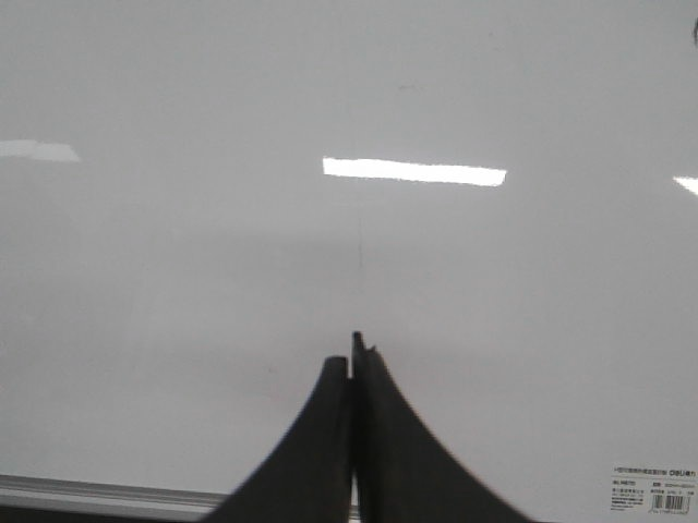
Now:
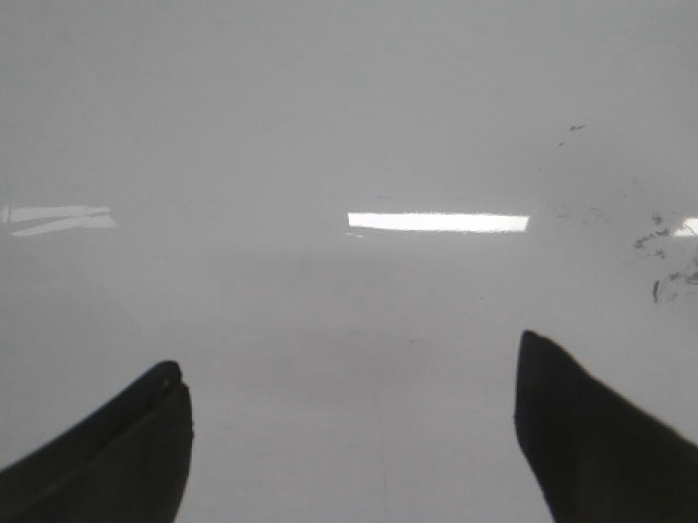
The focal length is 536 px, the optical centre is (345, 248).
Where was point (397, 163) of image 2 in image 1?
out of view
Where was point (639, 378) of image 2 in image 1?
[670, 137]
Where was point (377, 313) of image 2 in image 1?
[359, 52]
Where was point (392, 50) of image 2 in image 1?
out of view
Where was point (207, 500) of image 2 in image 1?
[143, 280]
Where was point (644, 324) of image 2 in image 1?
[680, 71]
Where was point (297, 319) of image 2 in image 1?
[258, 58]
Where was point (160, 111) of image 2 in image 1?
out of view
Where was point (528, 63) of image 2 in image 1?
out of view
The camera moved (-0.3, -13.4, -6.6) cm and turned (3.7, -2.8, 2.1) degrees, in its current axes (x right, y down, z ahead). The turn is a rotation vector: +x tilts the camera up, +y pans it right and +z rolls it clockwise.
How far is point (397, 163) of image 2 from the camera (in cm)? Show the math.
Same point in image 1: out of view, so can't triangulate
Estimated depth ≈ 36.9 cm
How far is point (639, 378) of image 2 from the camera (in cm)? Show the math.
Same point in image 1: (670, 137)
Lens distortion: small
With the camera's turn undone = (670, 137) rotated by (-3.7, 2.8, -2.1) degrees = (699, 157)
Shift in y = 157 − 378 = -221 px
Pixels from centre = 157 − 248 = -91 px
Depth = (focal length × move down − pixels from centre × move ahead) ÷ shift = (536 × (-13.4) − (-91) × (-6.6)) ÷ (-221) = (-7182.4 − 600.6) ÷ (-221) = -7783 ÷ (-221) = 35.2 cm
